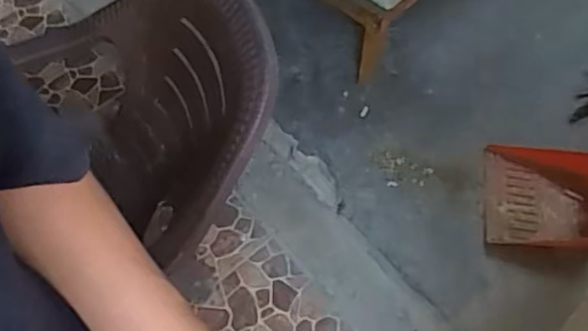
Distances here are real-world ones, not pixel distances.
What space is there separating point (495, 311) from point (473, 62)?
68.4 centimetres

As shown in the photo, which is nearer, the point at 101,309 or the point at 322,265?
the point at 101,309

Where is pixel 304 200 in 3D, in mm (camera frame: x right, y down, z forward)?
(27, 82, 1594)

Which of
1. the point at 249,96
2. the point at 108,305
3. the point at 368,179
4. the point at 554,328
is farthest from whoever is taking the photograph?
the point at 368,179

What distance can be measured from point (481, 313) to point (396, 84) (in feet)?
2.071

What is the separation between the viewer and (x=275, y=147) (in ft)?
5.395

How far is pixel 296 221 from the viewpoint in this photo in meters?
1.577

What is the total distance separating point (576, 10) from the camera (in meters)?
1.889

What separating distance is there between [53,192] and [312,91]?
137.8 cm

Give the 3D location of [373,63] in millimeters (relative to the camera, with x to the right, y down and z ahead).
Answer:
(200, -256, 1549)

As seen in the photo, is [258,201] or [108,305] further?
[258,201]

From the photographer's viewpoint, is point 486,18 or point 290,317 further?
point 486,18

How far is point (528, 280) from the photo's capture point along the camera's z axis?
147.9 centimetres

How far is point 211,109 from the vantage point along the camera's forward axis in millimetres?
1166

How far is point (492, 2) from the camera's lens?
6.213ft

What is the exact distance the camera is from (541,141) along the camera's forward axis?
63.63 inches

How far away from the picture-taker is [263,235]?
1.574 meters

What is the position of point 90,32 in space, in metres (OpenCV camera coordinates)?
(-0.419, -0.278, 1.291)

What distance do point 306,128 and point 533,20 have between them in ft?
2.628

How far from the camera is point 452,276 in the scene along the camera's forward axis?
4.889 feet

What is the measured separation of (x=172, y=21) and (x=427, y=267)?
2.637 ft

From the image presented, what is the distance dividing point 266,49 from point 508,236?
0.836 m

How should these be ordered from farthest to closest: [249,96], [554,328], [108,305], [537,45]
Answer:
[537,45]
[554,328]
[249,96]
[108,305]
